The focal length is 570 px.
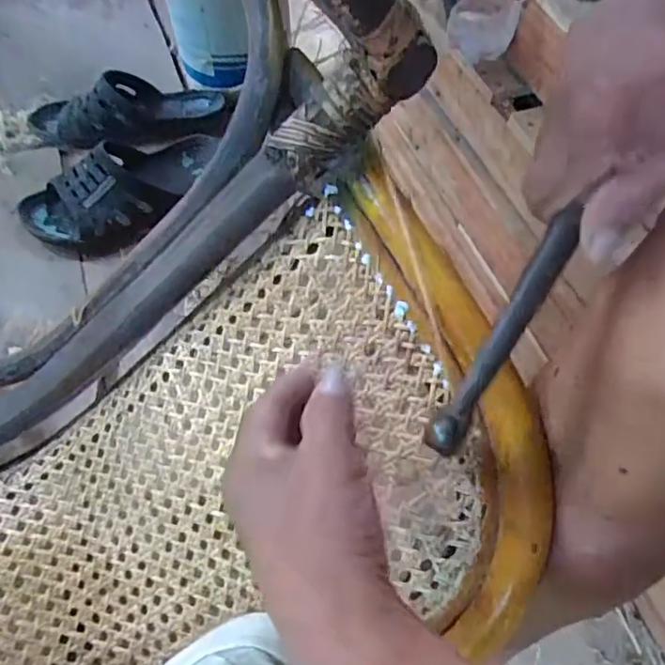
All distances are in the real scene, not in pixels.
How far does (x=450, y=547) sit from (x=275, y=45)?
0.311m

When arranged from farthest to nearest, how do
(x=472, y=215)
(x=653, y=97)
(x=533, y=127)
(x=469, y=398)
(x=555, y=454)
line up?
(x=472, y=215) > (x=533, y=127) > (x=555, y=454) > (x=469, y=398) > (x=653, y=97)

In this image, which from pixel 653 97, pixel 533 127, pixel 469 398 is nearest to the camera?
pixel 653 97

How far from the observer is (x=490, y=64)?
49.1cm

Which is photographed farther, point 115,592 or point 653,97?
point 115,592

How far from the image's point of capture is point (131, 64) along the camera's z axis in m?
0.886

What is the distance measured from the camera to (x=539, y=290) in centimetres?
25.6

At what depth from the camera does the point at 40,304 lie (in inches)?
23.99

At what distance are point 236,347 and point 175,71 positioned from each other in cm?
66.5

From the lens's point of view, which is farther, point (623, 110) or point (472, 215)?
point (472, 215)

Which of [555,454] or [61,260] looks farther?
[61,260]

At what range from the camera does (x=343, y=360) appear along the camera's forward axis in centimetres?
33.1

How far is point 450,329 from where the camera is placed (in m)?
0.306

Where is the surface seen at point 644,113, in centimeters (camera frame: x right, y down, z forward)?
(11.6, -8.2, 21.3)

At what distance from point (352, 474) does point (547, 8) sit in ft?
1.321

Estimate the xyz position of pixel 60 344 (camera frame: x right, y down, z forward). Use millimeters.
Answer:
(-197, 9, 413)

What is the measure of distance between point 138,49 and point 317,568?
92.6 centimetres

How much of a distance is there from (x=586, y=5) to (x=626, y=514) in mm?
376

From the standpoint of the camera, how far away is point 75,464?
1.349ft

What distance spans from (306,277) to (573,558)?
0.208 metres

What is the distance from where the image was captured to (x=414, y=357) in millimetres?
312

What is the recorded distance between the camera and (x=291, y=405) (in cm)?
28.0

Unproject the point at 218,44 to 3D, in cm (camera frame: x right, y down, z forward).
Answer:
(-14.2, -35.9, 71.2)
